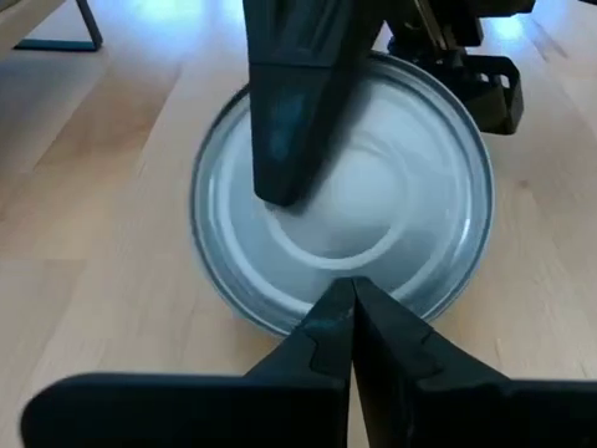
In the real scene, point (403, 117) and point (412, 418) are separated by 0.09 m, point to point.
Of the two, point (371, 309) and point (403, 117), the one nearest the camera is point (371, 309).
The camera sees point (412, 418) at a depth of 0.06 m.
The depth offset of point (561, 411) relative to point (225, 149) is -0.09 m.
